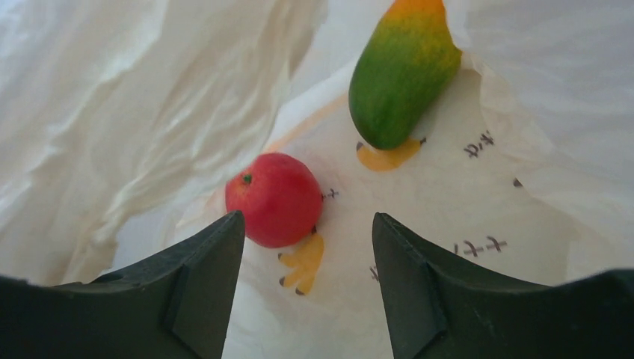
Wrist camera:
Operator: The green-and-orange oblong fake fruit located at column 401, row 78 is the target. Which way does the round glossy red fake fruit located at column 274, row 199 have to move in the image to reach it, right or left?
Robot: right
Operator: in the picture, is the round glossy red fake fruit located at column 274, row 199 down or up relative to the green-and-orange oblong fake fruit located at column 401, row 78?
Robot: down
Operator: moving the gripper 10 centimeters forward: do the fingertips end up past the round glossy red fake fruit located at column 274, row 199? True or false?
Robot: true
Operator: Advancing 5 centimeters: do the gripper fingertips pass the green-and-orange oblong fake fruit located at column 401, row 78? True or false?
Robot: false
